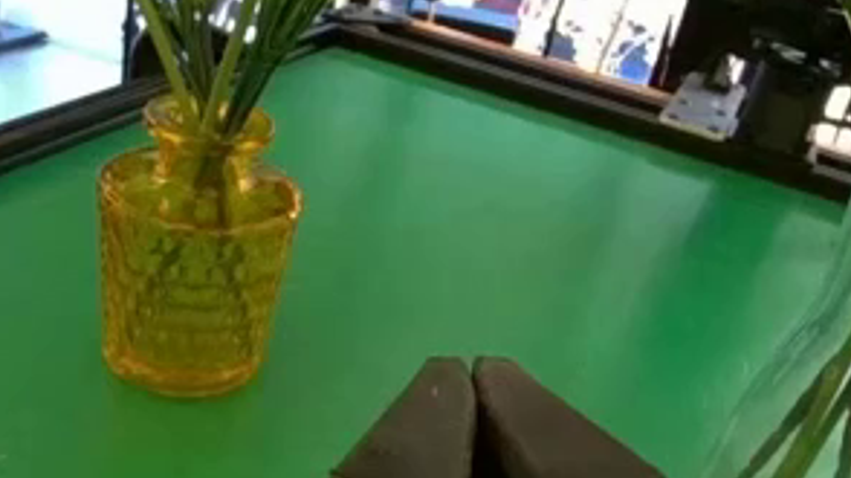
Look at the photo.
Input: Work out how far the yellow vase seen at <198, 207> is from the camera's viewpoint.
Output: Roughly 31.6 cm from the viewpoint.
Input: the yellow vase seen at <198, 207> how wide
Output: It measures about 6.4 cm.
